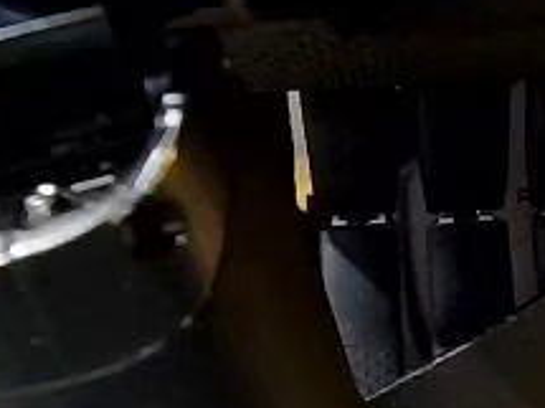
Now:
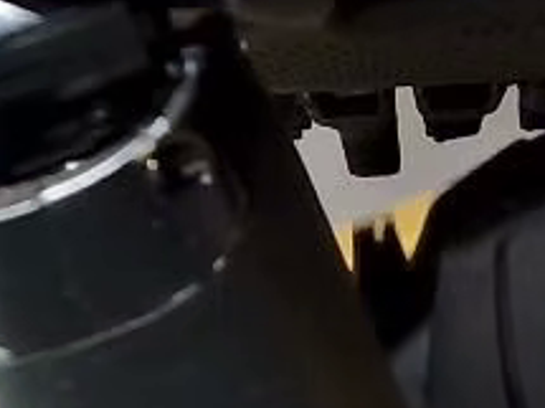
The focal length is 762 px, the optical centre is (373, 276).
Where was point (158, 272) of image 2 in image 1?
on the gripper
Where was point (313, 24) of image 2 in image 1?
on the gripper
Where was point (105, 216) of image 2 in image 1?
on the gripper
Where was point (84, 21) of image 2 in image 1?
on the gripper
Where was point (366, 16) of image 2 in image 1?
on the gripper
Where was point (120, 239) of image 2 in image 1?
on the gripper
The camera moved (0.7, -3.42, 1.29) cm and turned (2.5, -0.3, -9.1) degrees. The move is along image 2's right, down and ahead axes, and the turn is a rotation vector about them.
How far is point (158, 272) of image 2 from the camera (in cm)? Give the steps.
Same point in image 1: it moves with the camera, so can't triangulate
Estimated depth ≈ 5.3 cm
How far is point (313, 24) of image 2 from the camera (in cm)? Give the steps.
Same point in image 1: it moves with the camera, so can't triangulate
Estimated depth ≈ 6.2 cm
